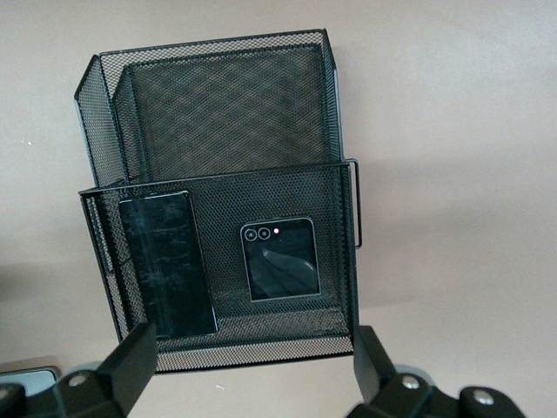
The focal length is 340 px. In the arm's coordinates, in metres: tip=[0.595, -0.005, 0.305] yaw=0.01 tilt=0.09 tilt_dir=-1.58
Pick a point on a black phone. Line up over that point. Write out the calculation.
Black phone: pixel (159, 221)
Spot straight below the gripper: (268, 235)
Offset right in the picture ≈ -0.105 m
Offset up in the picture ≈ 0.016 m
Picture right, in the arm's axes = (cos(yaw), sin(yaw)) = (cos(0.01), sin(0.01)) = (1.000, 0.010)
Picture up, in the arm's axes = (-sin(yaw), cos(yaw)) = (-0.010, 1.000)
Move = offset right · picture right + offset up · picture up = -0.105 · (1.000, 0.010) + 0.016 · (-0.010, 1.000) = (-0.105, 0.015) m
New position = tip + move = (0.595, -0.005) + (-0.105, 0.015) = (0.490, 0.010) m
Distance to move = √((-0.105)² + 0.015²) = 0.106 m
Lined up to begin with (within 0.02 m)? 0.106 ≥ 0.02, so no
